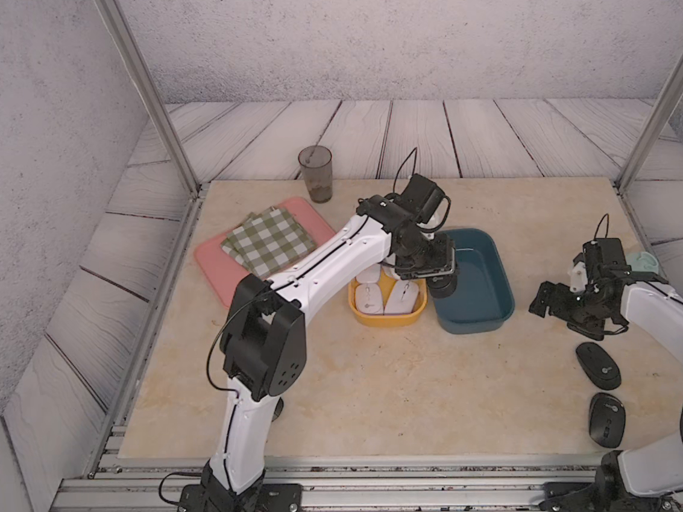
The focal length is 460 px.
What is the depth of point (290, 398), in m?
0.873
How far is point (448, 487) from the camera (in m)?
0.779
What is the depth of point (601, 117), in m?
1.119
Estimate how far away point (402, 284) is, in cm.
101.0
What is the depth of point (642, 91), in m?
1.066
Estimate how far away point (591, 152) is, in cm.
120.2
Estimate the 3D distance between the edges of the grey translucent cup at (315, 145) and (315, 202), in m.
0.150
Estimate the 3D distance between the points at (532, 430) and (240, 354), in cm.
57.2
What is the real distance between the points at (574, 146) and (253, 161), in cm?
85.2
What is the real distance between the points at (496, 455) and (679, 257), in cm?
64.1
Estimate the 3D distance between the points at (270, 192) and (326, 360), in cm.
51.0
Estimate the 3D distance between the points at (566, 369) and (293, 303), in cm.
64.2
